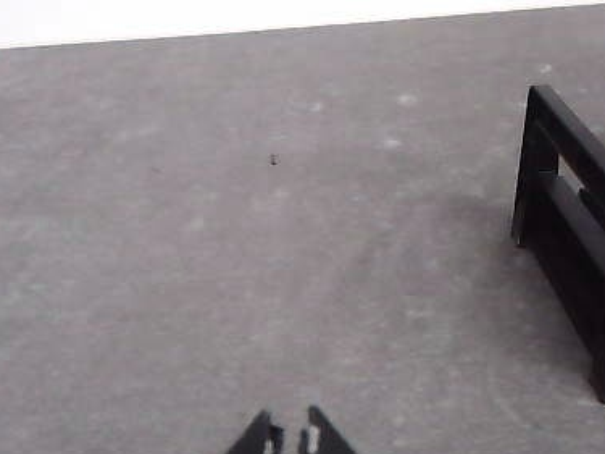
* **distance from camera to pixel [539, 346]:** 30.3 centimeters
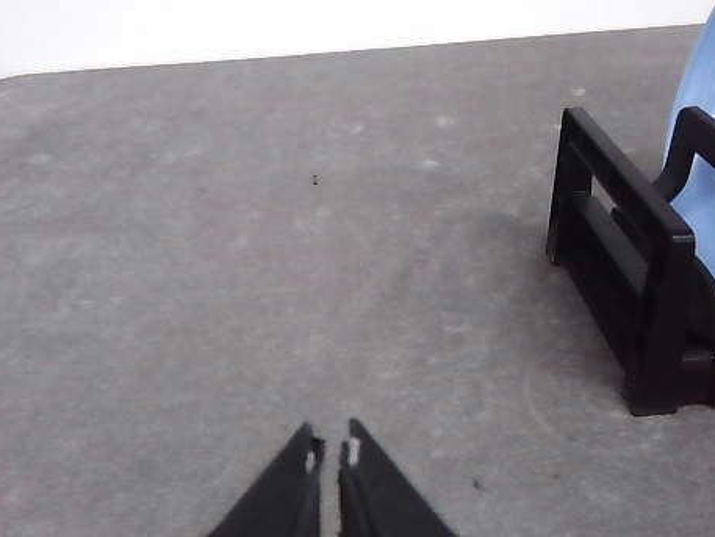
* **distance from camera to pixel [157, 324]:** 34.6 centimeters
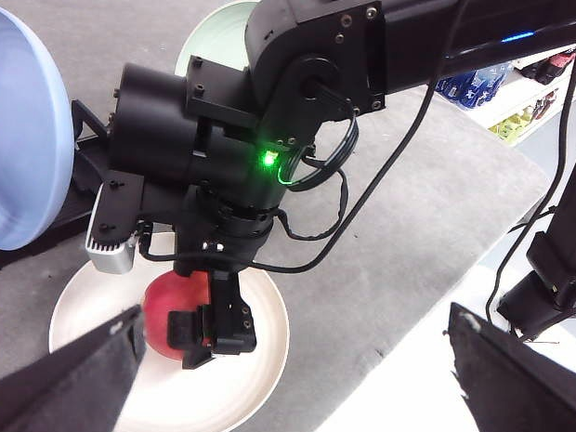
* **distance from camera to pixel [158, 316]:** 33.8 centimeters
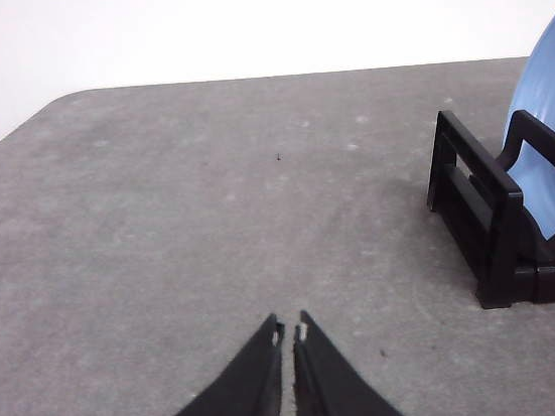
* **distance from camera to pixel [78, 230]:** 38.9 centimeters
